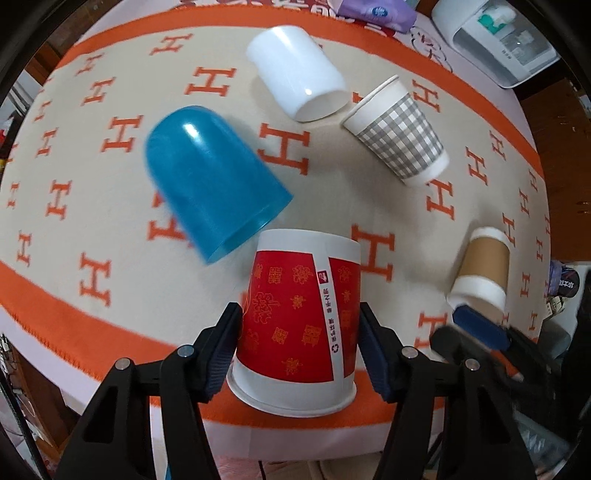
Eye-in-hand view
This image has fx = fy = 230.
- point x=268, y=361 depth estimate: 3.4 inches
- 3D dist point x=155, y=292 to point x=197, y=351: 4.5 inches
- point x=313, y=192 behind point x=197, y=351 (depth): 4.1 inches
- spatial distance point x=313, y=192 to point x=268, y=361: 5.4 inches
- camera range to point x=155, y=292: 6.3 inches
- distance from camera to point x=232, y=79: 6.9 inches
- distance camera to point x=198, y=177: 4.5 inches
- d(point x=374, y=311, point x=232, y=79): 10.3 inches
